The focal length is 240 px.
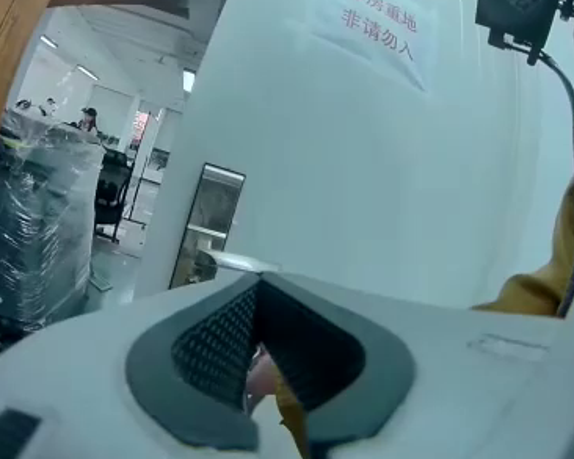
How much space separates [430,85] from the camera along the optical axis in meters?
0.42

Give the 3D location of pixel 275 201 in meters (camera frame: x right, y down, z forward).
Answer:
(-0.019, -0.046, 0.393)

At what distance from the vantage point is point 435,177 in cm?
48.2

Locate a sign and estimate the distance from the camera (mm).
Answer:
(378, 24), 352 mm

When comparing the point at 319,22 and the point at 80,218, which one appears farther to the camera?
the point at 80,218

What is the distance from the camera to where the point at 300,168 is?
15.28 inches

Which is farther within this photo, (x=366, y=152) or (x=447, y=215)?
(x=447, y=215)

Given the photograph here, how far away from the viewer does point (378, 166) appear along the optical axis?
1.416ft

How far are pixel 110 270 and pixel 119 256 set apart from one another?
345mm

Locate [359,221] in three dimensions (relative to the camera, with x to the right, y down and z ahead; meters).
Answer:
(0.137, -0.012, 0.450)

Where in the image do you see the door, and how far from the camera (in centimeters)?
[372,169], 42.9 centimeters

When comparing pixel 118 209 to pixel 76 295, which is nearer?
pixel 76 295

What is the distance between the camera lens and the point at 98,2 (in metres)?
0.37

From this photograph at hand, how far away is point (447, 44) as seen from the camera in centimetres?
41.2

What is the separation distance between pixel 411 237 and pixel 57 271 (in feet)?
4.20

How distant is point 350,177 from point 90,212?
119.1 centimetres

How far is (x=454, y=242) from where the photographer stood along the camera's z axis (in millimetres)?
551

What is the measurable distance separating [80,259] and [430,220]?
1463 millimetres

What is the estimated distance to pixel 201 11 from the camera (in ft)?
4.23
